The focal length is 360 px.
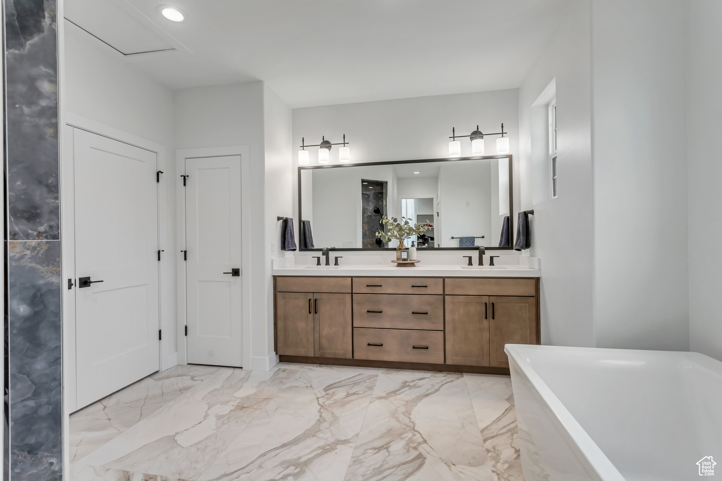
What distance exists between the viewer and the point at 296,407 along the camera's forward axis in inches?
93.3

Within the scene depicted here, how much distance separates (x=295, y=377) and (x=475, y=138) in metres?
2.63

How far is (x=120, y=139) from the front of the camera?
2.65 meters

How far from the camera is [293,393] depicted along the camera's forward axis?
260 centimetres

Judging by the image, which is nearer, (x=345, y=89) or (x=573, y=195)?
(x=573, y=195)

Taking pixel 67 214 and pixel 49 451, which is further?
pixel 67 214

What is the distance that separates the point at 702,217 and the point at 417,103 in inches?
95.1

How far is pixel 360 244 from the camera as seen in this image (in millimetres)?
3549

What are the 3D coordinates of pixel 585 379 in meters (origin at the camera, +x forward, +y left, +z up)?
(1.58, -1.00, -0.62)

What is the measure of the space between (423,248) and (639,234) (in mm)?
1832

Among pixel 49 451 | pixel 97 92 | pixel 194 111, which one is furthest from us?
pixel 194 111

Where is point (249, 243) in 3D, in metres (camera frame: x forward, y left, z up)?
(3.04, 0.96, -0.03)

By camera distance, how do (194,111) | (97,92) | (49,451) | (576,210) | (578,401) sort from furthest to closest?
(194,111) → (97,92) → (576,210) → (578,401) → (49,451)

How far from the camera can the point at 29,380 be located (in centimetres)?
98

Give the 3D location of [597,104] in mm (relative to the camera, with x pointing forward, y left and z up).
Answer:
(1805, -1197, 690)

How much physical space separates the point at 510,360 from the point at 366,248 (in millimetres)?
2048

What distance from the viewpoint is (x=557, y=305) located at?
2.39 m

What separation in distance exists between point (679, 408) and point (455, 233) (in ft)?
6.91

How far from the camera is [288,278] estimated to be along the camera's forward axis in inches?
123

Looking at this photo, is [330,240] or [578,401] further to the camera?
[330,240]

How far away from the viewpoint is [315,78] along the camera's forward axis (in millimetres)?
3004

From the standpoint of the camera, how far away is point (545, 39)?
2.46 meters

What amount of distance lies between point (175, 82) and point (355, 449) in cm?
317
